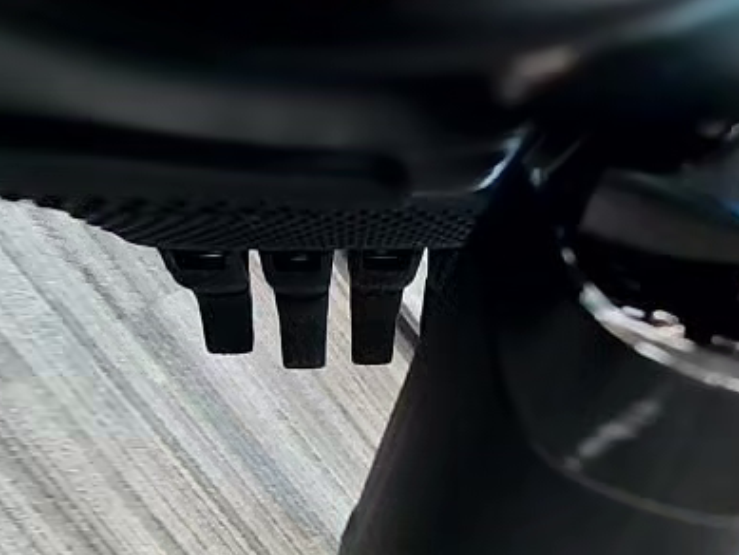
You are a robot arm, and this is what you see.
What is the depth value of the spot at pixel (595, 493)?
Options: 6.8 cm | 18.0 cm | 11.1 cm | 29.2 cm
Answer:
6.8 cm
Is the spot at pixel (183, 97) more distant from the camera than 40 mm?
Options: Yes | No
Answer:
Yes
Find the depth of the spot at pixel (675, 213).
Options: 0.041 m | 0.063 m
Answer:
0.063 m
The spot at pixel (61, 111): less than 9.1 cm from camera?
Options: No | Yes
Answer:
Yes
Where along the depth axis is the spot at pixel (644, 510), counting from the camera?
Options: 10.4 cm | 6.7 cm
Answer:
6.7 cm
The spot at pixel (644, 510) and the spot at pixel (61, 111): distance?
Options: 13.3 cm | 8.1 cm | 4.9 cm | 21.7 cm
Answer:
8.1 cm
